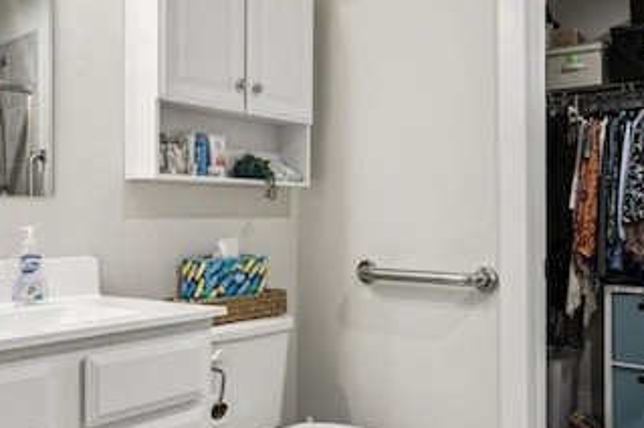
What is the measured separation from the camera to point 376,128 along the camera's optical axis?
7.17 feet

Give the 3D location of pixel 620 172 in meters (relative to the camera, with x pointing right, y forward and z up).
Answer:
(1.44, 2.86, 0.20)

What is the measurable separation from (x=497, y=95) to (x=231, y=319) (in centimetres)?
105

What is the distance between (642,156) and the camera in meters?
2.81

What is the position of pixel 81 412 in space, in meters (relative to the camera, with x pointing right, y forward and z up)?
(-0.45, 1.32, -0.38)

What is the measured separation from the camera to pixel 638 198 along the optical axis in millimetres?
2774

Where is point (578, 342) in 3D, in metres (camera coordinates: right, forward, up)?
(1.31, 3.06, -0.66)

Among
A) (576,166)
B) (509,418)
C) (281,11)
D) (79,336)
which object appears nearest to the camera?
(79,336)

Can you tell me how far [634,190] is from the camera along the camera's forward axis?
2794 mm

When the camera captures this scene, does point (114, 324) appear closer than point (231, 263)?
Yes

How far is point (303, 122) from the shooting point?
222cm

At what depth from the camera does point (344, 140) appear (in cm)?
229

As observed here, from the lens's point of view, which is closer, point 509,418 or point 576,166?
point 509,418

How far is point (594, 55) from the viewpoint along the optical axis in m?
3.12

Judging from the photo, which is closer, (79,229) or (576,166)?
(79,229)

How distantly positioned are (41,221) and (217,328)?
1.77 ft

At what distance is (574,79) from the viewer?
3188mm

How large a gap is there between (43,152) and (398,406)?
131 cm

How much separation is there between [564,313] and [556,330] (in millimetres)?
98

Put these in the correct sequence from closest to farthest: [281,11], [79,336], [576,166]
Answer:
1. [79,336]
2. [281,11]
3. [576,166]

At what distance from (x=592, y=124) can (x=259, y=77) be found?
181cm

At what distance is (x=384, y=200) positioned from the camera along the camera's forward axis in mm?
2163

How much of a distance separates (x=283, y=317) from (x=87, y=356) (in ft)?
2.75
